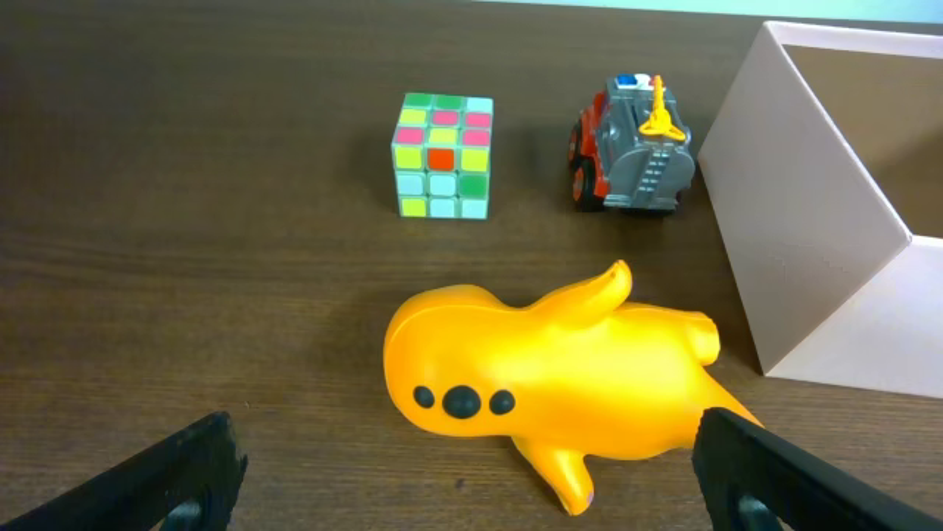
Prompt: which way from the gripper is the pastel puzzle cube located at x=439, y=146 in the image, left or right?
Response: left

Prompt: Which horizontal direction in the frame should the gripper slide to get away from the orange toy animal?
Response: left

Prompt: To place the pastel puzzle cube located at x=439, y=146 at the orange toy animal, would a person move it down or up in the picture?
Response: down

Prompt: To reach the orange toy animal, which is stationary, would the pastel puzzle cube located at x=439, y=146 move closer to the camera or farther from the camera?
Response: closer

